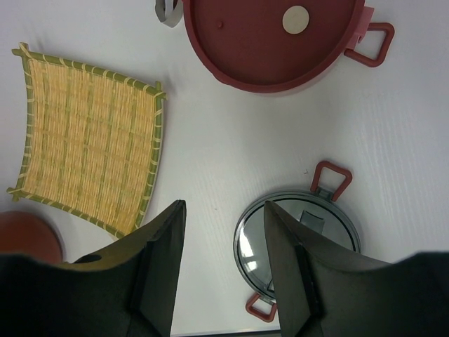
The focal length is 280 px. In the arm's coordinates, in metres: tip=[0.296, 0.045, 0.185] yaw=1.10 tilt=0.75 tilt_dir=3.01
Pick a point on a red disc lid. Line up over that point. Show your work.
Red disc lid: pixel (240, 38)
Where the gripper would land: (270, 163)
Offset right in the image ≈ -0.017 m
Offset up in the image ≈ 0.118 m
Image right, in the arm's axes = (cos(yaw), sin(yaw)) = (cos(1.10), sin(1.10)) = (0.454, 0.891)
Image up, in the arm's axes = (-sin(yaw), cos(yaw)) = (-0.891, 0.454)
Move = offset right · image right + offset up · image up = -0.017 · (0.454, 0.891) + 0.118 · (-0.891, 0.454) = (-0.113, 0.038) m
Goal = tip + move = (0.296, 0.045) + (-0.113, 0.038) = (0.183, 0.083) m
Distance to move = √((-0.113)² + 0.038²) = 0.119 m
Lined up to begin with (within 0.02 m)? 0.119 ≥ 0.02, so no
